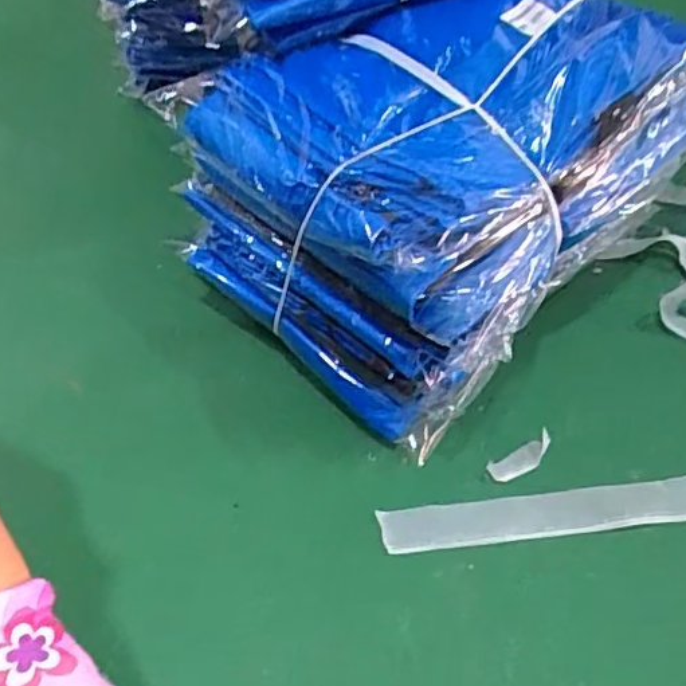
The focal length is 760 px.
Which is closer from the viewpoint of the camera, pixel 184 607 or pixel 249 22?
pixel 184 607

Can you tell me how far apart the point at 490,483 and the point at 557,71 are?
30.9 cm

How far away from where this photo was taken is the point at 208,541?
0.562 m

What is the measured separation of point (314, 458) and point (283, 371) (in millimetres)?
87

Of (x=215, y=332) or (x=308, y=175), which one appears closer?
(x=308, y=175)

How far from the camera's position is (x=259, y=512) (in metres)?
0.575

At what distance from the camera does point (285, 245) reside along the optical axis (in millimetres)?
580

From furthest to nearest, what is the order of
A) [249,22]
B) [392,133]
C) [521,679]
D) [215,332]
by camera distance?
[215,332]
[249,22]
[392,133]
[521,679]

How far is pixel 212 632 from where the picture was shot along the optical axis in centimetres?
52.4

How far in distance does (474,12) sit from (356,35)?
106 millimetres

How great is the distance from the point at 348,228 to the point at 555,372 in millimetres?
248

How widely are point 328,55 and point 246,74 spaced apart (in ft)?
0.226

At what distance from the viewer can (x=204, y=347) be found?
0.670 m

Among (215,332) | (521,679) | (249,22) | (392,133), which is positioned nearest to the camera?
(521,679)

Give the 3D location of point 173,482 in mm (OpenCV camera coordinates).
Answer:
(-135, 111, 592)

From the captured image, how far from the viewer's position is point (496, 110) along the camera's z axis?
0.550 metres

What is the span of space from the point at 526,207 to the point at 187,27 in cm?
44.0

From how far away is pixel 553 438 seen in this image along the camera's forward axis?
61.0cm

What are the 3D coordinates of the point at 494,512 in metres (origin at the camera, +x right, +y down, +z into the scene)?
(0.115, 0.128, 0.572)

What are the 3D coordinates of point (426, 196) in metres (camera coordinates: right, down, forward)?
(0.054, -0.096, 0.504)

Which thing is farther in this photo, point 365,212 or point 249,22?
point 249,22

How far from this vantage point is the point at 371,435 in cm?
60.3

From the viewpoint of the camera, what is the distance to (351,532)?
1.857 feet
